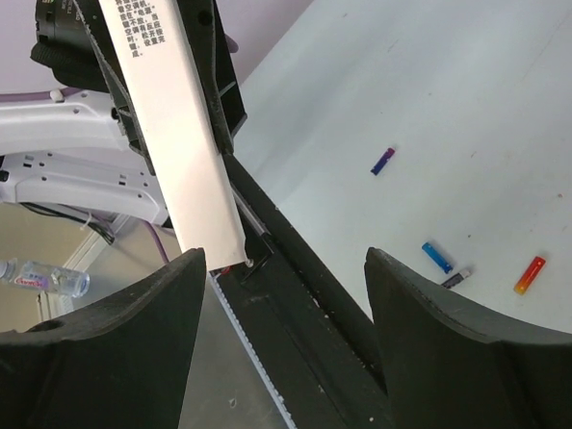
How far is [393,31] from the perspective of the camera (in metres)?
0.602

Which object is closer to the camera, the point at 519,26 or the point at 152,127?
the point at 152,127

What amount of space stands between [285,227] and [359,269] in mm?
147

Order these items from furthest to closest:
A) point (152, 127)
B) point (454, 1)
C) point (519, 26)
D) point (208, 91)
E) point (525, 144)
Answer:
point (454, 1)
point (519, 26)
point (525, 144)
point (208, 91)
point (152, 127)

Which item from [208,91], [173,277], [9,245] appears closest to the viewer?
[173,277]

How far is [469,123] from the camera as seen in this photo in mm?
481

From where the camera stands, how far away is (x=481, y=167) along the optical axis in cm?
45.5

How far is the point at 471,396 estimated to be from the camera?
0.065 m

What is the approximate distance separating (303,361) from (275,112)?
0.431 m

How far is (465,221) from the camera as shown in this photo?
44.4 cm

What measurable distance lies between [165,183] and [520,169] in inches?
16.43

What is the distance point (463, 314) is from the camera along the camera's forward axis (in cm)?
8.2

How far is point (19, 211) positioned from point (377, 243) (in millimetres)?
760

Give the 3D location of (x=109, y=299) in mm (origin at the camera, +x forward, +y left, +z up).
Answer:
(95, 45, -21)

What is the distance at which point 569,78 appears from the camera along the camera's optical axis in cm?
43.2

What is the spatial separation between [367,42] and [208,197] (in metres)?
0.559

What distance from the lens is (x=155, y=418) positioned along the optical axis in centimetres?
9.5

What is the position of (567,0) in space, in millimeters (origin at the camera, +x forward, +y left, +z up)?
(464, -351, 267)

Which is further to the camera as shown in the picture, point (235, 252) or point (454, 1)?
point (454, 1)

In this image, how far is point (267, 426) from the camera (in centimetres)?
48.9

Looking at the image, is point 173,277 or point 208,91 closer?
point 173,277

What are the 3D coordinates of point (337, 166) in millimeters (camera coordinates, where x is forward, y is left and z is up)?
(573, -78, 73)

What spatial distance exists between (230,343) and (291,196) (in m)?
0.245
